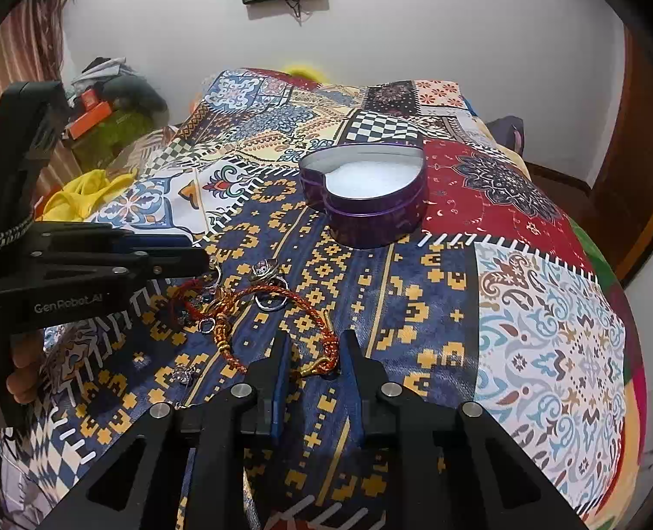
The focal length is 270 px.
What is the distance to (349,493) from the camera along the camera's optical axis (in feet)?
0.23

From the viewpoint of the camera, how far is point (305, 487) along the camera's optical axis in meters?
0.07

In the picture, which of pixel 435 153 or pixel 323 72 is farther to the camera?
pixel 323 72

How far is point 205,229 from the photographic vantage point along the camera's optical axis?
8.07 inches

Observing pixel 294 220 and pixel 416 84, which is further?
pixel 416 84

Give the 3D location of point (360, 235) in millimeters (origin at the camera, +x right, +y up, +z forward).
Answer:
(20, 18, 157)

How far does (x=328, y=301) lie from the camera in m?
0.14

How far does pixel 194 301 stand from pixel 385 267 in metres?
0.12

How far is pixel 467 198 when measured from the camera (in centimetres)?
18.5

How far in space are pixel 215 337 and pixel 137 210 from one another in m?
0.16

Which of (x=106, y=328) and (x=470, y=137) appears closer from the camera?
(x=106, y=328)

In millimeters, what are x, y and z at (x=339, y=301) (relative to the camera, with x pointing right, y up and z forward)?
(7, -19, 140)

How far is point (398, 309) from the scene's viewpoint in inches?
5.06

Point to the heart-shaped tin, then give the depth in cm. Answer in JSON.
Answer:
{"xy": [364, 204], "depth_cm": 14.4}

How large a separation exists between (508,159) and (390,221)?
1.040 feet

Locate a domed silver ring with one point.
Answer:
(264, 269)

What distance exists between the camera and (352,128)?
299 millimetres

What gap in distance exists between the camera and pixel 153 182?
22.5 centimetres

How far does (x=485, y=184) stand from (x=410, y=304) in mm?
150

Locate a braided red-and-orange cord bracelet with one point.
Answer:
[277, 329]

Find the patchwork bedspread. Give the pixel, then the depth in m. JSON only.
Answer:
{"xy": [535, 300], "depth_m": 0.110}
